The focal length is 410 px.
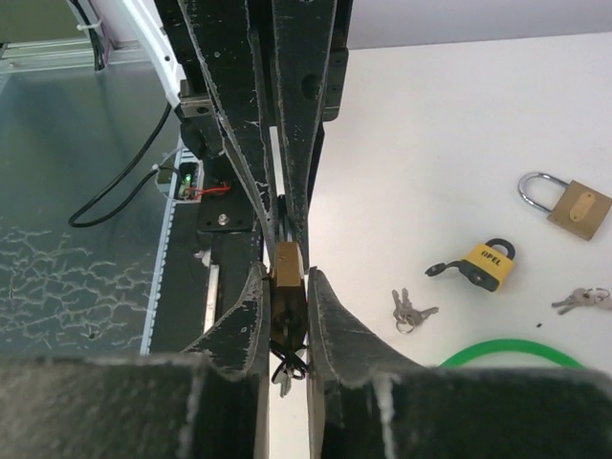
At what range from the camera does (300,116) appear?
153mm

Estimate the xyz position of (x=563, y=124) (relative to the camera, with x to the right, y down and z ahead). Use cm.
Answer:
(35.8, -14.6, 57.7)

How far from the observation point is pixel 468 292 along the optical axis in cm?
46.5

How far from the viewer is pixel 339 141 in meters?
0.589

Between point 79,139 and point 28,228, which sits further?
point 79,139

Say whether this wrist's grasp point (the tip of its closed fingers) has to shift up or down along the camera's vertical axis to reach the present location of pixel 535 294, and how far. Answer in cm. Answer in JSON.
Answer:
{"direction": "down", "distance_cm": 5.4}

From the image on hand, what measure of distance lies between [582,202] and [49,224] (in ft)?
2.223

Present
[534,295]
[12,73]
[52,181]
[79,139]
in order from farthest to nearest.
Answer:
[12,73]
[79,139]
[52,181]
[534,295]

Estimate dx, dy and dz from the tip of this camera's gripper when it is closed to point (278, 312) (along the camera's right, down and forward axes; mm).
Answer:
(-2, 3, -48)

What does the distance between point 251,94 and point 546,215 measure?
47.8 centimetres

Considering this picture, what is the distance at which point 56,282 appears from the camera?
1.633 ft

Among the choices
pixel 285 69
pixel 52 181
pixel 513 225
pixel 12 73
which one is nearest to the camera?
pixel 285 69

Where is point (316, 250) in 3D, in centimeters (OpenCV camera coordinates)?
(1.3, 2.5, 50.4)

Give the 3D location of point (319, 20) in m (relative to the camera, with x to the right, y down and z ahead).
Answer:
(0.004, -0.069, 0.135)

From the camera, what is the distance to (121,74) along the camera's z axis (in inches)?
27.30

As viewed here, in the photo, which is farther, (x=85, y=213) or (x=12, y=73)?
(x=12, y=73)

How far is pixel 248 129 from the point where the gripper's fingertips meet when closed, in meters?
0.056

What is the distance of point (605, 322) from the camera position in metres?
0.439

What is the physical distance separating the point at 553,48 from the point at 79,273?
77.1 centimetres

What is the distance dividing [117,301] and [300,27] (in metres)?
0.437

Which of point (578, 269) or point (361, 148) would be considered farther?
point (361, 148)

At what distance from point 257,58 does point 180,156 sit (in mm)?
478

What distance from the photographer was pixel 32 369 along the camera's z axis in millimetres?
33

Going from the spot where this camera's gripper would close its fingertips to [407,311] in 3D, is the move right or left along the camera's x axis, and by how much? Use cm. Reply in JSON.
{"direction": "right", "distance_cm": 11.6}

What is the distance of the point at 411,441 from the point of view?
0.100ft

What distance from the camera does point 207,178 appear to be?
55.4 cm

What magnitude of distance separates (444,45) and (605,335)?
19.18 inches
